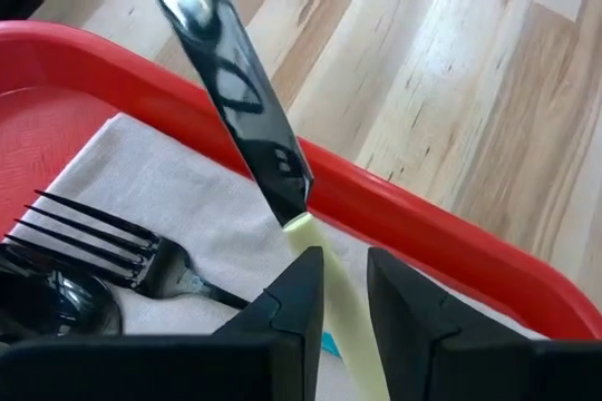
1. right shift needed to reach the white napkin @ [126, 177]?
no
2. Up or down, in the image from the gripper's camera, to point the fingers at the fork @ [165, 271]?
Down.
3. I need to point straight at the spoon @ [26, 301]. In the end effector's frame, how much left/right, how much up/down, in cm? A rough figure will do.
In the gripper's frame, pointing the fingers straight at the spoon @ [26, 301] calls for a shift of 12 cm to the left and 2 cm down.
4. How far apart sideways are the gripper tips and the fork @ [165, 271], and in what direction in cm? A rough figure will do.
That's 8 cm to the left.
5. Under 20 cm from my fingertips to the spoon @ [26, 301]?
yes
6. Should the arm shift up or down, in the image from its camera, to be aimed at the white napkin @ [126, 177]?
Head up to aim at the white napkin @ [126, 177].
